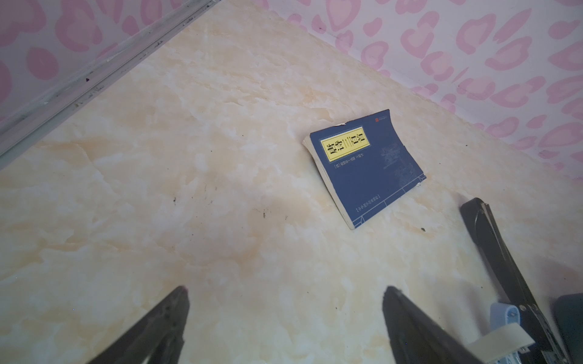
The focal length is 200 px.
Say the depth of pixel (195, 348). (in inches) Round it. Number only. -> 7
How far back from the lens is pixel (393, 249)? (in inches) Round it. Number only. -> 11
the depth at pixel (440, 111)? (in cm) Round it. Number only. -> 48
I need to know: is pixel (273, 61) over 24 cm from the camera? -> Yep
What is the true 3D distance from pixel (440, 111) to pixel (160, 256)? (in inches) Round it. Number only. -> 24
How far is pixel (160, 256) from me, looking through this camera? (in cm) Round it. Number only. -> 19
